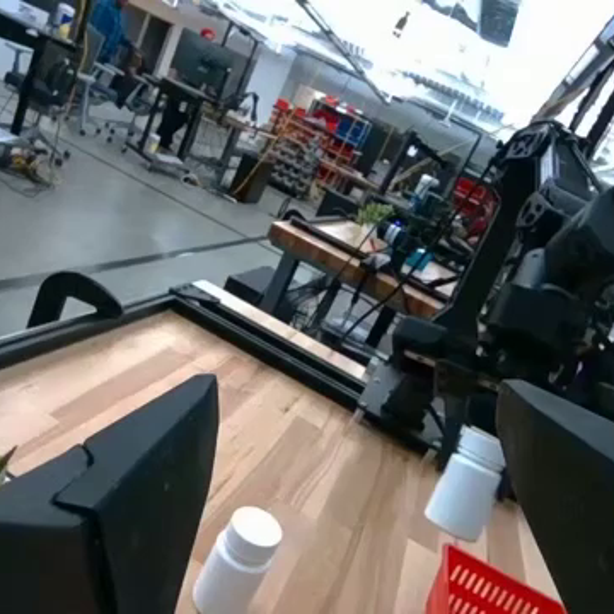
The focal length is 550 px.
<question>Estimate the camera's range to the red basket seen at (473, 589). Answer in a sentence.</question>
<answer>The red basket seen at (473, 589) sits about 0.449 m away.</answer>
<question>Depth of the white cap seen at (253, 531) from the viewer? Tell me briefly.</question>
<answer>About 0.358 m.</answer>
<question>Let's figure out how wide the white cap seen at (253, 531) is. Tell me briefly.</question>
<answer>The white cap seen at (253, 531): about 0.034 m.</answer>
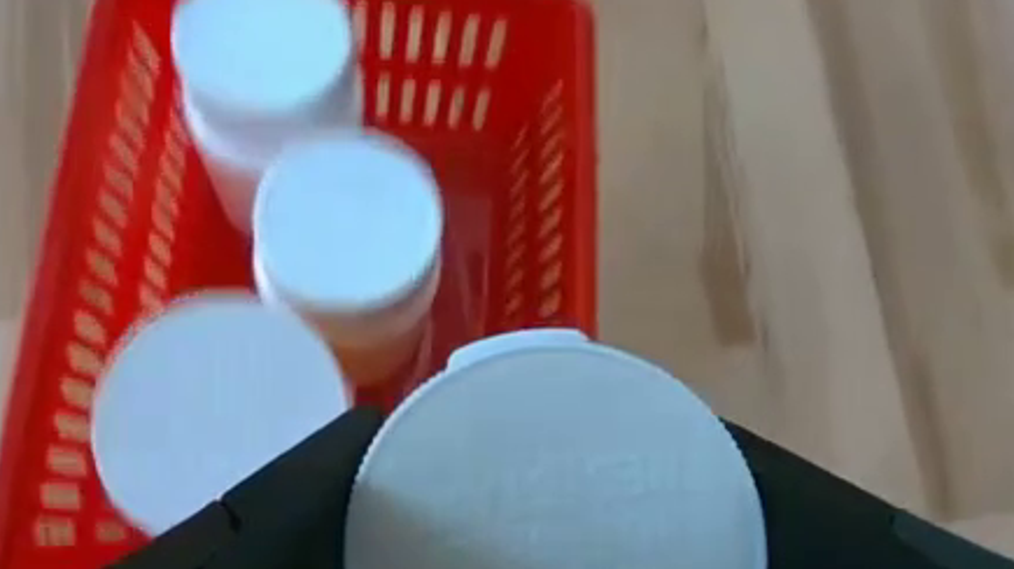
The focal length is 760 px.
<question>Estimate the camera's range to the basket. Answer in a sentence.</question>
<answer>The basket sits about 0.194 m away.</answer>
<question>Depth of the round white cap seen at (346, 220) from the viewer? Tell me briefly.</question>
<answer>About 0.142 m.</answer>
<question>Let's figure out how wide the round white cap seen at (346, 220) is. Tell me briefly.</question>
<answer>The round white cap seen at (346, 220): about 0.035 m.</answer>
